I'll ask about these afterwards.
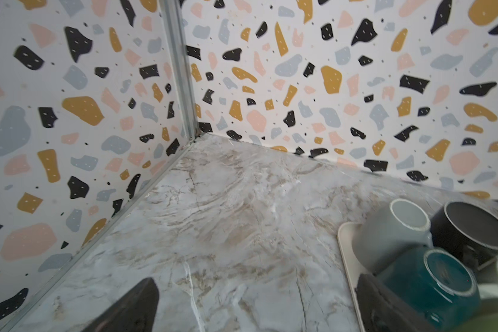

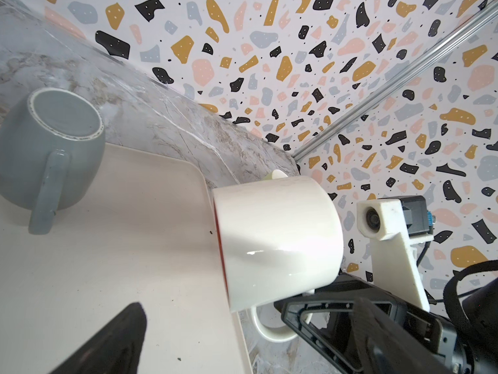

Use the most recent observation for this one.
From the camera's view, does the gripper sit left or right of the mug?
right
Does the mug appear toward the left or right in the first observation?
right
